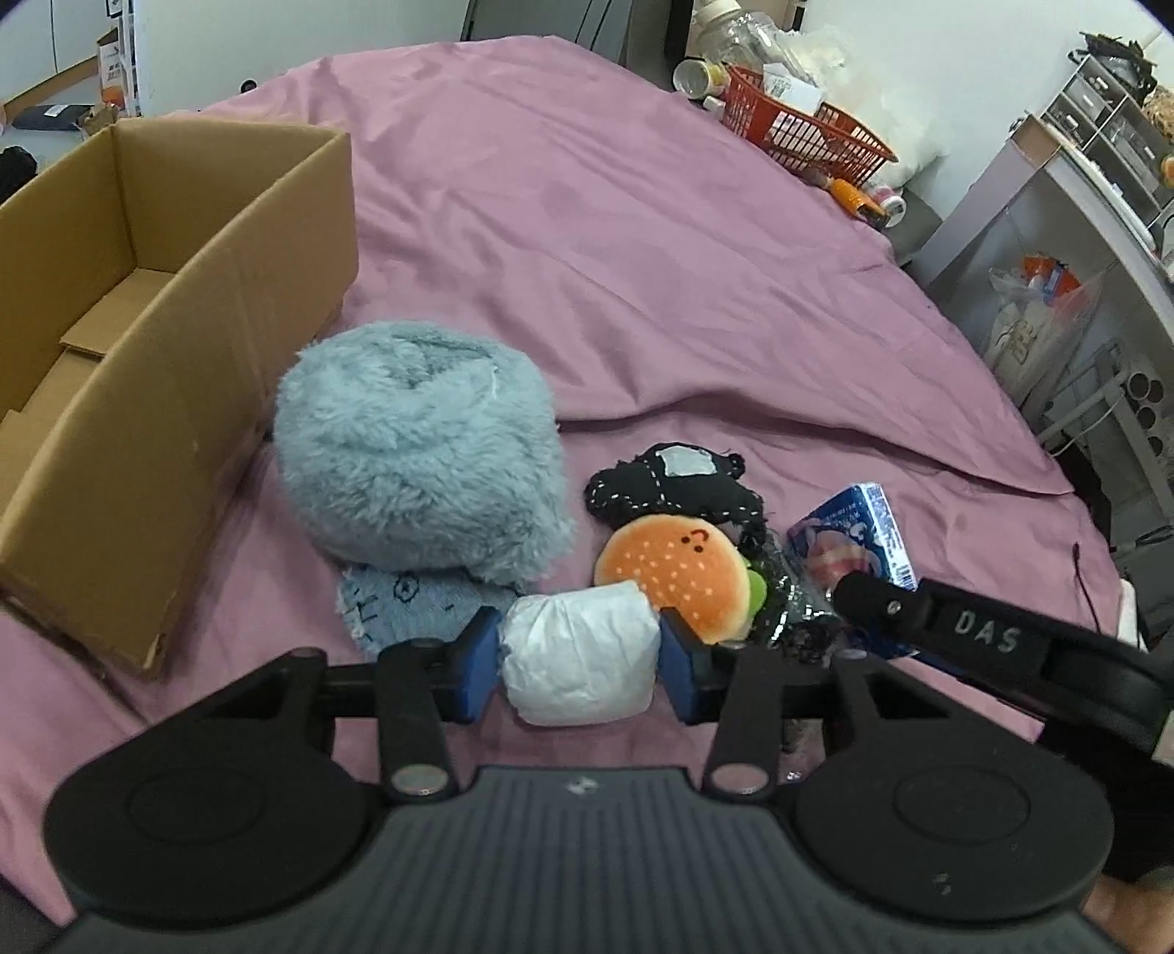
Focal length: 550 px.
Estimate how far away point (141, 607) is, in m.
0.12
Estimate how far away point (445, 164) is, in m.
0.32
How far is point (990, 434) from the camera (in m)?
0.36
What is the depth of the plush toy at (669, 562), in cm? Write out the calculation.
Real span ≈ 5.6 cm
Edge pixels: (614, 534), (756, 608)
Apparent span = √((756 − 614)² + (608 − 534)²) = 160 px
Depth = focal length × real span / apparent span = 550 × 5.6 / 160 = 19.2 cm
